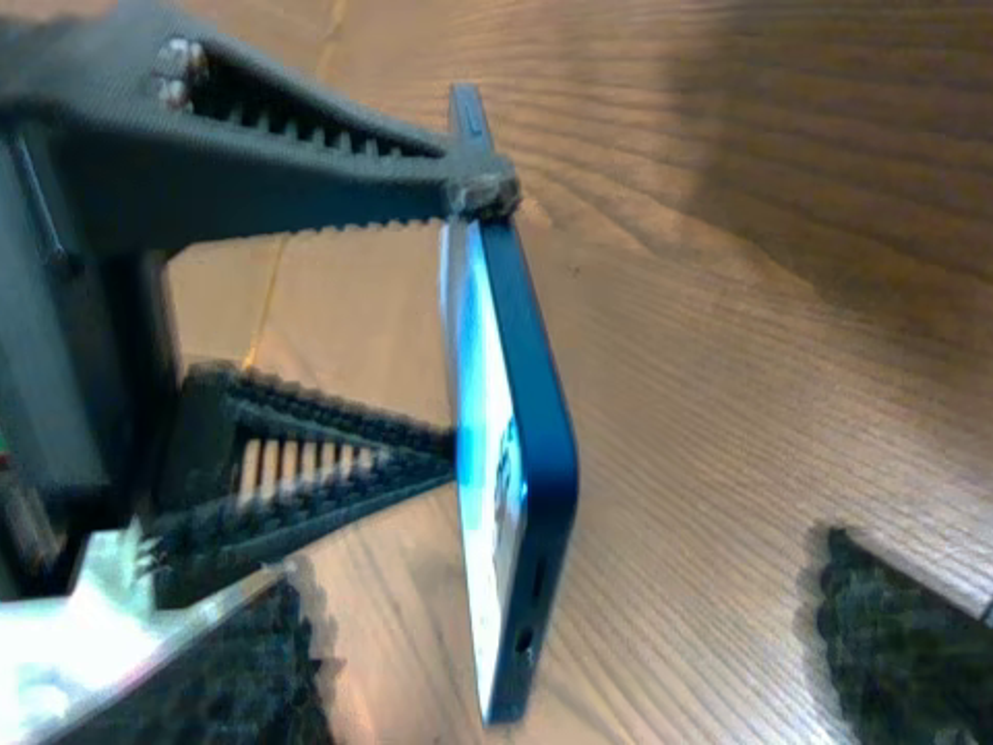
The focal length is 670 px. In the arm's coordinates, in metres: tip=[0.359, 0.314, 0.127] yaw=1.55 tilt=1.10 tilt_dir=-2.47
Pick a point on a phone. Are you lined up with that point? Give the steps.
Phone: pixel (518, 483)
Spot straight below the gripper: (540, 616)
Gap right in the picture ≈ 0.013 m, ignoring height (the point only appears left of the landing spot because of the viewpoint)
Gap up in the picture ≈ 0.016 m
Picture right, in the arm's axes = (cos(yaw), sin(yaw)) = (cos(1.55), sin(1.55)) = (0.021, 1.000)
Picture up, in the arm's axes = (-sin(yaw), cos(yaw)) = (-1.000, 0.021)
Move = gap right × picture right + gap up × picture up = 0.013 × (0.021, 1.000) + 0.016 × (-1.000, 0.021) = (-0.016, 0.013) m
New position = tip + move = (0.359, 0.314) + (-0.016, 0.013) = (0.343, 0.327) m
Length of the move = √((-0.016)² + 0.013²) = 0.021 m
Lined up (within 0.02 m)? 0.021 ≥ 0.02, so no
